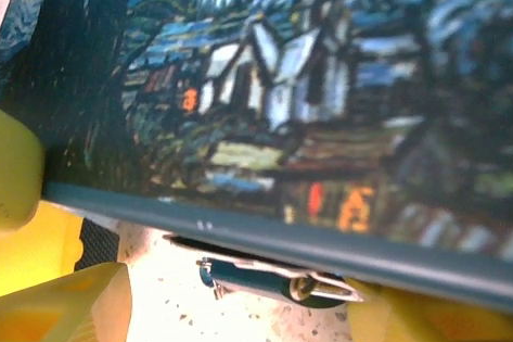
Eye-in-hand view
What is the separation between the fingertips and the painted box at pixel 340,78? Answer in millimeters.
roughly 69mm
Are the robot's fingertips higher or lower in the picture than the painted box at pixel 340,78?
lower
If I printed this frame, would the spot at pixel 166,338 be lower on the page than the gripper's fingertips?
yes
